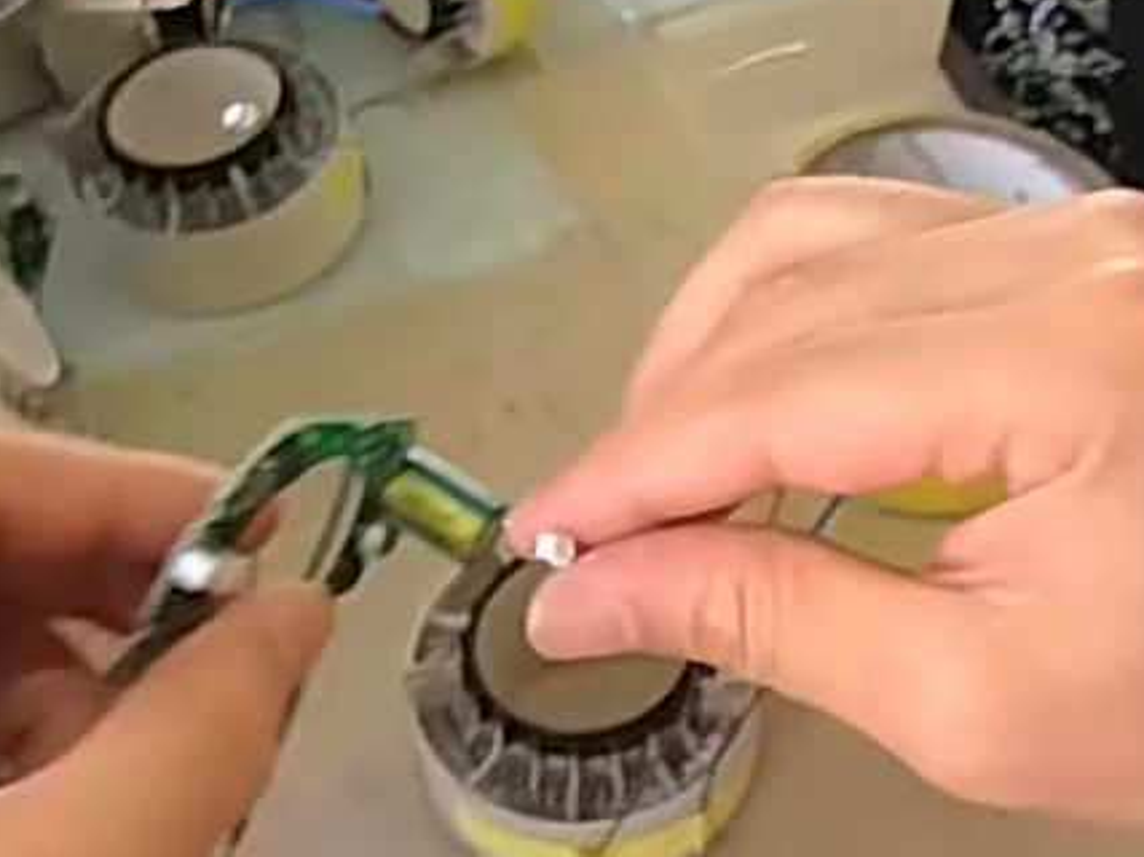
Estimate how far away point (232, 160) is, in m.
0.417
